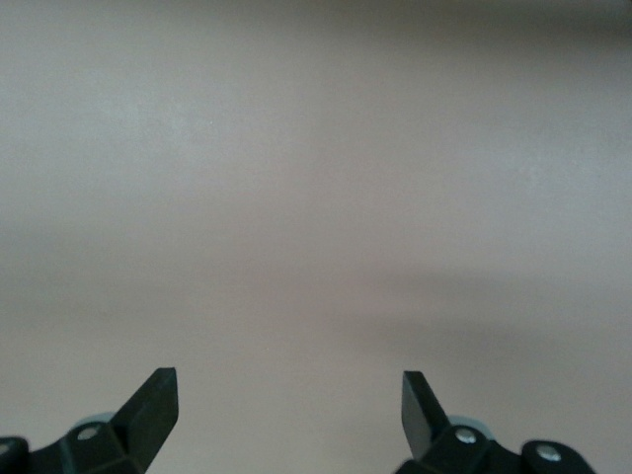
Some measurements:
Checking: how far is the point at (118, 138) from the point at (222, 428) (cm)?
Just about 43.9 centimetres.
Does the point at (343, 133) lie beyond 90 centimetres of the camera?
No.
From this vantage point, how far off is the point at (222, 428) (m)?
Looks like 0.567 metres.
